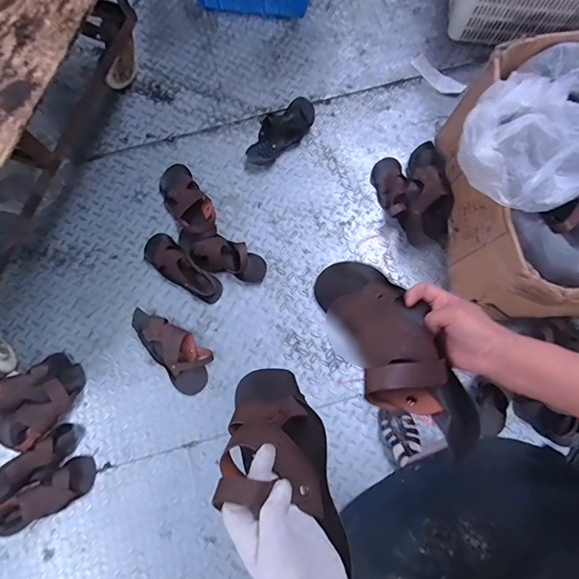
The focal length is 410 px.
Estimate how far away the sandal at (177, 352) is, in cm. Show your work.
Opposite edges: (133, 314), (207, 383)
Actual size ≈ 28.2 cm
Size in pixels = √((207 - 133)² + (383 - 314)²) = 101 px
Distance from the camera = focal length × actual size / size in pixels = 410 × 28.2 / 101 = 114.5 cm
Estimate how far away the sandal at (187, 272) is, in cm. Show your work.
Opposite edges: (147, 240), (216, 302)
Actual size ≈ 26.9 cm
Size in pixels = √((216 - 147)² + (302 - 240)²) = 93 px
Distance from the camera = focal length × actual size / size in pixels = 410 × 26.9 / 93 = 118.6 cm
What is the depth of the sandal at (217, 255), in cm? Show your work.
Opposite edges: (179, 241), (266, 271)
Actual size ≈ 26.9 cm
Size in pixels = √((266 - 179)² + (271 - 241)²) = 92 px
Distance from the camera = focal length × actual size / size in pixels = 410 × 26.9 / 92 = 119.9 cm
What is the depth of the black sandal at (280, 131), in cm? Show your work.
Opposite edges: (246, 158), (313, 104)
Actual size ≈ 26.9 cm
Size in pixels = √((313 - 246)² + (158 - 104)²) = 86 px
Distance from the camera = focal length × actual size / size in pixels = 410 × 26.9 / 86 = 128.2 cm
